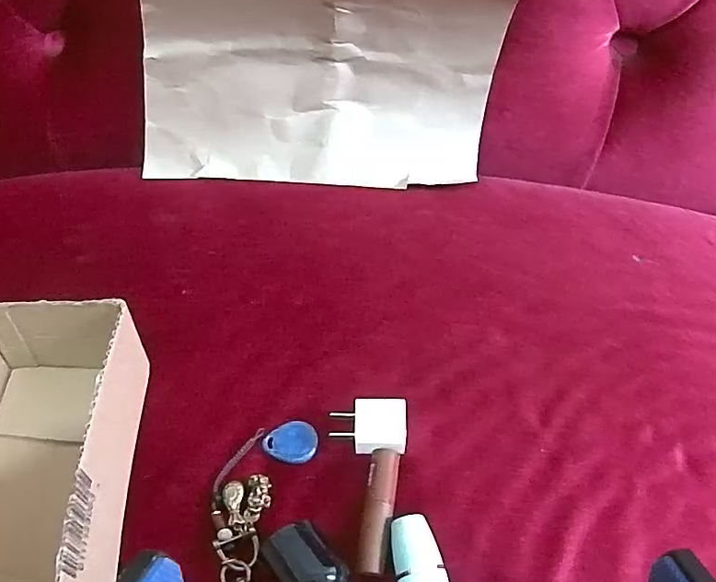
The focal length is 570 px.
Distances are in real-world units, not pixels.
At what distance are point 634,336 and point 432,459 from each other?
0.627ft

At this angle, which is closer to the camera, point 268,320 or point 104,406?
point 104,406

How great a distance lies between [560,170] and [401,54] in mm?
192

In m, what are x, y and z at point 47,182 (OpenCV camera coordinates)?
(-0.317, -0.122, 0.514)

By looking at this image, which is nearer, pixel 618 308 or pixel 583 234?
pixel 618 308

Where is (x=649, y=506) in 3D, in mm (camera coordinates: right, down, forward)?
(185, 132, 307)

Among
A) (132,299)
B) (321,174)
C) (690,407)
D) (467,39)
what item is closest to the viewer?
(690,407)

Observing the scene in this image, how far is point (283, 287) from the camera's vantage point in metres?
0.412

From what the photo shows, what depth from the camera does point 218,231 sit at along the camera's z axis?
1.484ft

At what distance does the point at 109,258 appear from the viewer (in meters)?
0.433

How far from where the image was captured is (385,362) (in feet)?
1.219

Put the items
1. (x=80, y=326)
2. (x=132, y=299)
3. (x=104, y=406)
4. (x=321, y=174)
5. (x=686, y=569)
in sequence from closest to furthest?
(x=686, y=569) < (x=104, y=406) < (x=80, y=326) < (x=132, y=299) < (x=321, y=174)

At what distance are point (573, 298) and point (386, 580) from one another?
25.5 centimetres

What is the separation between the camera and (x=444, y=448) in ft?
1.086

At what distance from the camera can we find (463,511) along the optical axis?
0.305 metres

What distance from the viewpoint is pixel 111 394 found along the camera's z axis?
27.9cm

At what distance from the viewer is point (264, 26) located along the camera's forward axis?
437mm

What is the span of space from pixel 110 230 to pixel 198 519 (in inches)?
10.66

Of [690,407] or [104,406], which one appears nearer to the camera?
[104,406]

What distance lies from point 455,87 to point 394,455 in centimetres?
32.6

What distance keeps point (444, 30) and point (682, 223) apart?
0.296 metres

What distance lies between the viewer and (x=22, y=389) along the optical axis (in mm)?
337

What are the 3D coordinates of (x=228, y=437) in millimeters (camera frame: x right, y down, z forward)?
(-80, 87, 332)
